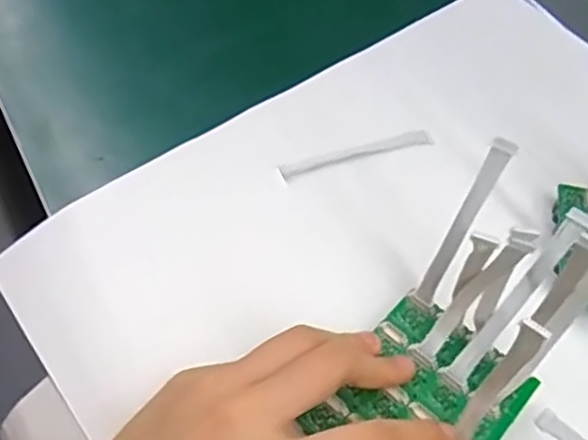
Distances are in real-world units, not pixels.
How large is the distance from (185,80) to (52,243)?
130mm

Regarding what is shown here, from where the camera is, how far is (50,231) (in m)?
0.36

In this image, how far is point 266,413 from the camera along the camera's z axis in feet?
0.82

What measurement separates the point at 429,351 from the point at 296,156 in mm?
141

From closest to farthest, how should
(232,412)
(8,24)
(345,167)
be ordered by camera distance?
(232,412) < (345,167) < (8,24)

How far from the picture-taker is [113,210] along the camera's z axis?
37.0cm

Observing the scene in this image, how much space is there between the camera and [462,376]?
0.30 meters

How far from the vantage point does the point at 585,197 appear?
0.36 m

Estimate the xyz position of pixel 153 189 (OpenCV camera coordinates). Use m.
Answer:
(-0.077, -0.017, 0.377)

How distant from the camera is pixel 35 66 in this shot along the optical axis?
1.417 feet

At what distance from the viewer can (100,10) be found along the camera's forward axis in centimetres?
46.9

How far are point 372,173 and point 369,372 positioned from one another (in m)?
0.14

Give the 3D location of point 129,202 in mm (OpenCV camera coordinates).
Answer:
(-89, -9, 371)

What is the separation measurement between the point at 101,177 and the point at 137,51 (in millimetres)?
105

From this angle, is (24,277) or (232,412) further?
(24,277)

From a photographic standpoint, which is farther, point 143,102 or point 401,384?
point 143,102

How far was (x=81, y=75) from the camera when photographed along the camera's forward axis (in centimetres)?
42.4

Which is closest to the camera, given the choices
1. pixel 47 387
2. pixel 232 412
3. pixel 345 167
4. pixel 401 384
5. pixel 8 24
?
pixel 232 412

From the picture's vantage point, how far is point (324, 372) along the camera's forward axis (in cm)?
26.2

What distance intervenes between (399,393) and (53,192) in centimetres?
21.0

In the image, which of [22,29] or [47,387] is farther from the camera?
[22,29]

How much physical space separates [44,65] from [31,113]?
41mm

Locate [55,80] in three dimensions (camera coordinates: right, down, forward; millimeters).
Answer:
(-148, -86, 423)
